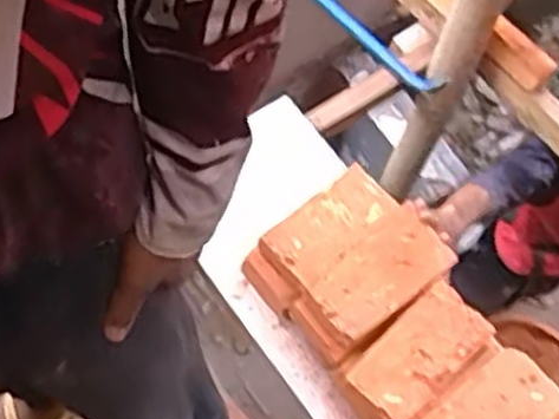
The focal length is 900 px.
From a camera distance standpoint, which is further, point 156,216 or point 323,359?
point 323,359

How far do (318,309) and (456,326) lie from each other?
0.19m

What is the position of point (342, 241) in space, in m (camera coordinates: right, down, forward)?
(0.089, 0.049, 1.349)

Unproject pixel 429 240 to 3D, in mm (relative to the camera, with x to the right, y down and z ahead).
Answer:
(212, 46, 1326)

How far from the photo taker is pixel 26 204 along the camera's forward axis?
1.630 ft

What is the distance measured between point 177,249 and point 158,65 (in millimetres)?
143

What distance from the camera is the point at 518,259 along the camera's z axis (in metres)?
2.31

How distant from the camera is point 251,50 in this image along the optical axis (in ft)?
1.58

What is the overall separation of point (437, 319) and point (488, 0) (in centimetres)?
53.0

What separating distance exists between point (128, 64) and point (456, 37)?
1133 millimetres

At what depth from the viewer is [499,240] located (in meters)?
2.29

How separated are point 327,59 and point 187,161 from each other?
2.25 metres

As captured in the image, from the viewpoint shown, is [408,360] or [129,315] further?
[408,360]

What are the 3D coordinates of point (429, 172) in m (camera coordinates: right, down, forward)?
(0.409, -0.098, 2.577)

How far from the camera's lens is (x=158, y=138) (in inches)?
21.16

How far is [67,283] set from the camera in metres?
0.58

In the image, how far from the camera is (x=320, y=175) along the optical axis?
1461 mm

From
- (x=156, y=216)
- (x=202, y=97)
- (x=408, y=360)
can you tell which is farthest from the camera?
(x=408, y=360)

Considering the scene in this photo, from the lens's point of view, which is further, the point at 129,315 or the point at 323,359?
the point at 323,359

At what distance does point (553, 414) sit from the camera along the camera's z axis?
118.9cm

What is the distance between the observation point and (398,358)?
1.25m

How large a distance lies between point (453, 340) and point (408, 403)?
112 mm

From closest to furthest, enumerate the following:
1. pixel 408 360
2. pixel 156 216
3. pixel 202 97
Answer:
pixel 202 97
pixel 156 216
pixel 408 360
